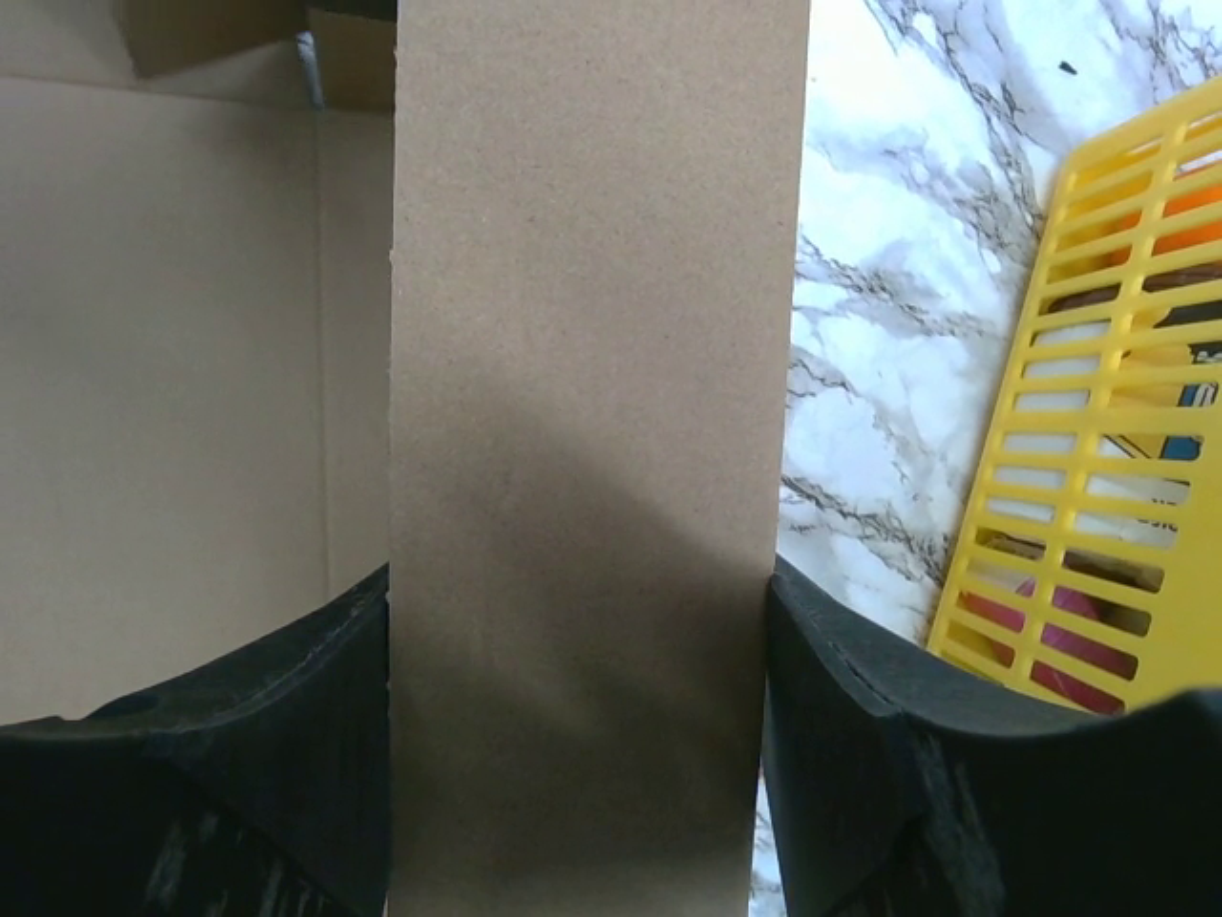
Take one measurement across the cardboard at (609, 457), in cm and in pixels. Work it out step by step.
Physical size ≈ 5.8 cm
Opposite edges: (391, 450), (777, 464)
Apparent size = √((777 − 391)² + (464 − 450)²) = 386 px
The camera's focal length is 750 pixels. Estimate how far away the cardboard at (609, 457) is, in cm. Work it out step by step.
Distance from the camera = focal length × physical size / apparent size = 750 × 5.8 / 386 = 11.3 cm
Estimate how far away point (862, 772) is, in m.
0.075
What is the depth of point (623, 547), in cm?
11.5
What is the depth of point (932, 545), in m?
0.347
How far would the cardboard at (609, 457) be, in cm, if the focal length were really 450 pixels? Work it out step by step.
Distance from the camera = focal length × physical size / apparent size = 450 × 5.8 / 386 = 6.8 cm
